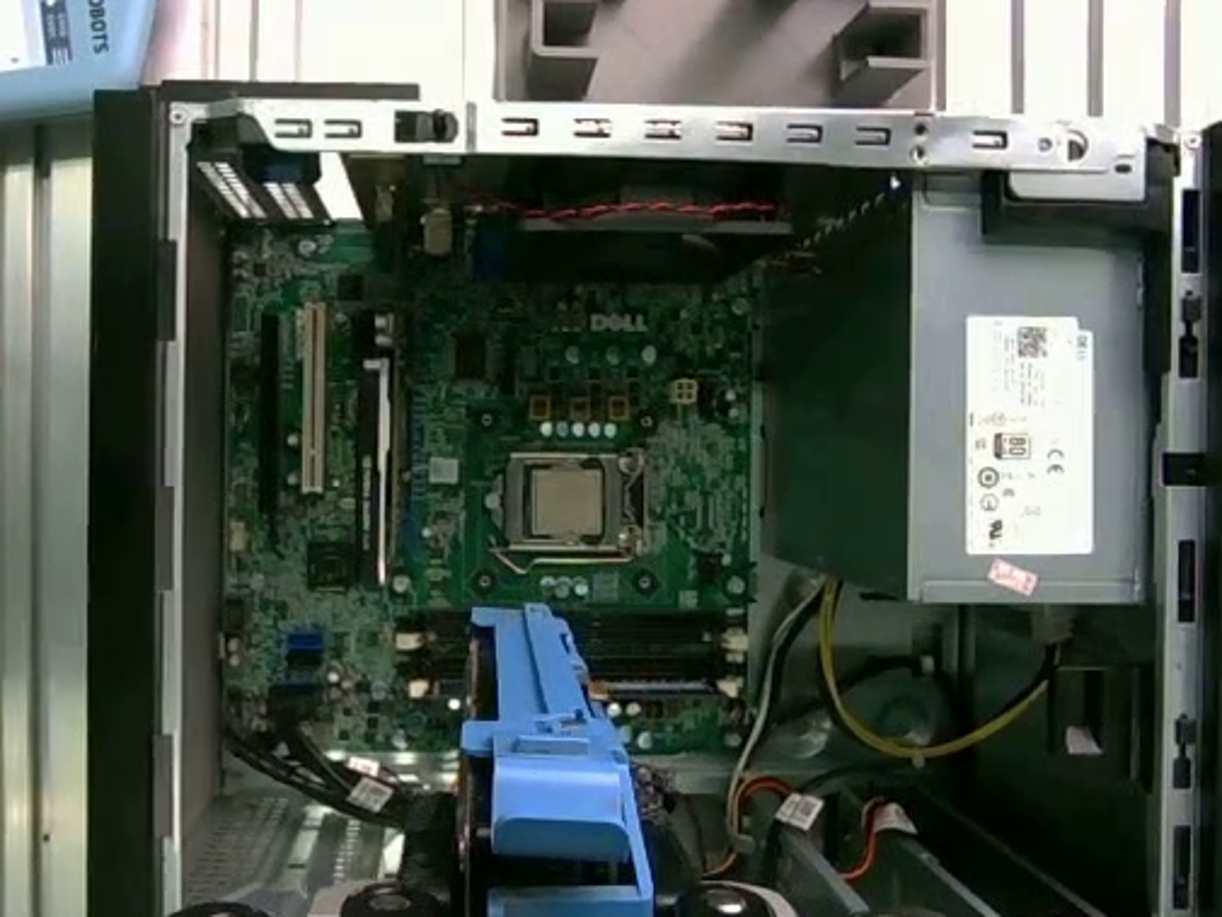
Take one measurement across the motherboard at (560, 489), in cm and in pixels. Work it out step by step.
True span ≈ 24.3 cm
Endpoints: (226, 489), (748, 489)
Span in pixels = 748 - 226 = 522 px
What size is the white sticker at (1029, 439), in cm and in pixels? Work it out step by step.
True span ≈ 7.7 cm
Endpoints: (1029, 318), (1029, 552)
Span in pixels = 552 - 318 = 234 px
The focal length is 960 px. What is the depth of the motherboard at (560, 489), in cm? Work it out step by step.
Distance = focal length * true span / span in pixels = 960 * 24.3 / 522 = 44.7 cm
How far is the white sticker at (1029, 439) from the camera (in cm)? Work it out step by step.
Distance = focal length * true span / span in pixels = 960 * 7.7 / 234 = 31.6 cm
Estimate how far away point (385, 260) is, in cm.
44.3
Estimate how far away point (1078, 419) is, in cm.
31.0
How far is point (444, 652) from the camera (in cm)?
43.5
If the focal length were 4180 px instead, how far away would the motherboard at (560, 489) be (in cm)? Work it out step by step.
Distance = focal length * true span / span in pixels = 4180 * 24.3 / 522 = 194.6 cm
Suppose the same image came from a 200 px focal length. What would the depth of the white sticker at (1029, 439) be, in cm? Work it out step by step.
Distance = focal length * true span / span in pixels = 200 * 7.7 / 234 = 6.6 cm
